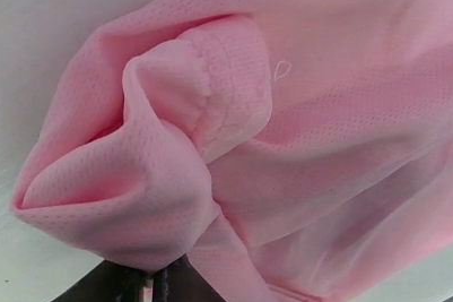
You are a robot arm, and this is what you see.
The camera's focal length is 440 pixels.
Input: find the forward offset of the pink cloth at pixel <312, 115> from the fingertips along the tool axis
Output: Roughly 2.3 cm.
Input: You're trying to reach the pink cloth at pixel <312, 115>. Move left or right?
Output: Right.
